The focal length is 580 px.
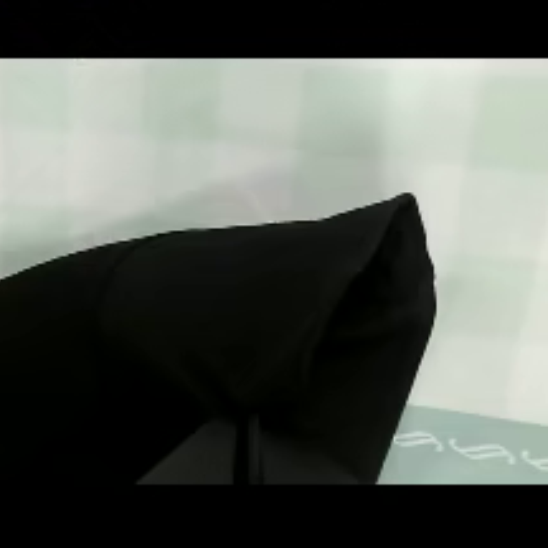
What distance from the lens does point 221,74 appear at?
28.7 centimetres

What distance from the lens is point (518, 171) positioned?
274 mm

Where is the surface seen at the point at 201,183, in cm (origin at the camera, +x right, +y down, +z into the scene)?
(-3.7, -4.6, 29.8)

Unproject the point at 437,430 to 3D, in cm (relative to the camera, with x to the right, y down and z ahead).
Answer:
(8.5, 8.1, 30.4)

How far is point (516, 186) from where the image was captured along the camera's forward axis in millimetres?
275

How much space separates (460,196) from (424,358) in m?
0.082

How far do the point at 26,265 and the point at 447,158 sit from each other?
0.749 feet

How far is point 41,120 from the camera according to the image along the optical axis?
0.305 metres

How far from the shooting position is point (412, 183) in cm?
28.2

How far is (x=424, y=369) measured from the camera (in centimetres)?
29.8

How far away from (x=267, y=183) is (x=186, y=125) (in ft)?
0.166

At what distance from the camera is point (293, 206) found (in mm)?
293

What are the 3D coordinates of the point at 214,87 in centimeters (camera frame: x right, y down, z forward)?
(-2.9, -9.1, 28.8)

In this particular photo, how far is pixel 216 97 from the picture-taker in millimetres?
289

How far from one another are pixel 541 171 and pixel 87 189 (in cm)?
22.2

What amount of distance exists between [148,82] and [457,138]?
0.152m

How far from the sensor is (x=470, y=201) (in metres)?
0.279
